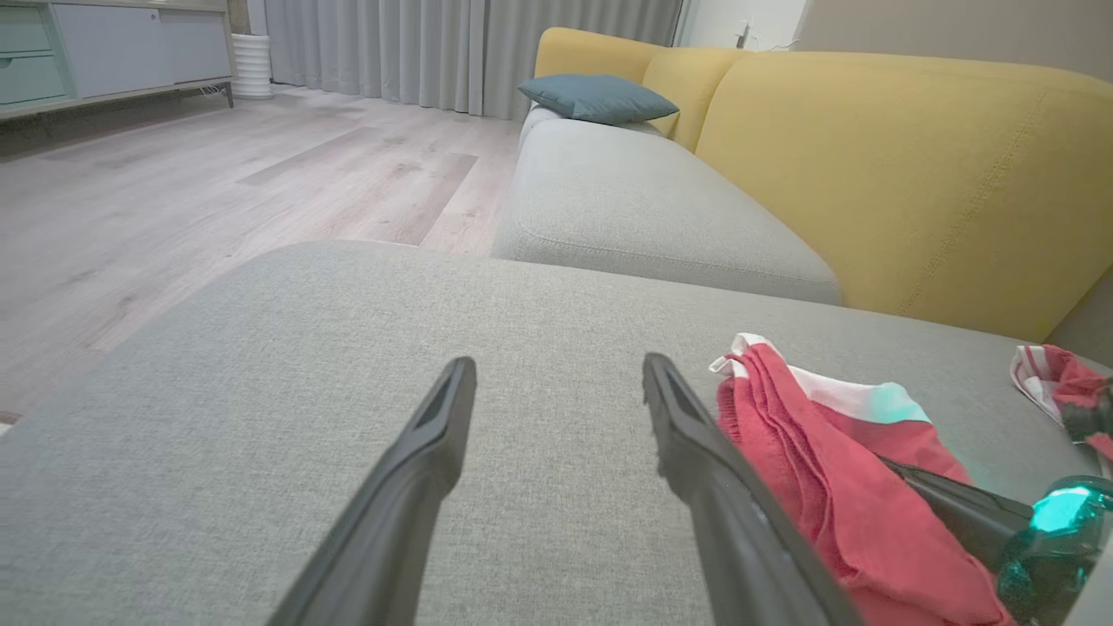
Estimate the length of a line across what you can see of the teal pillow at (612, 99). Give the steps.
Real size: about 65.9 cm
Opposite edges: (518, 88), (677, 108)
Size in pixels = sqrt((677 - 518)^2 + (108 - 88)^2) = 160 px
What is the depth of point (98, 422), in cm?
21.9
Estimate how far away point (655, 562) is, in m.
0.19
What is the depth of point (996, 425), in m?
0.31
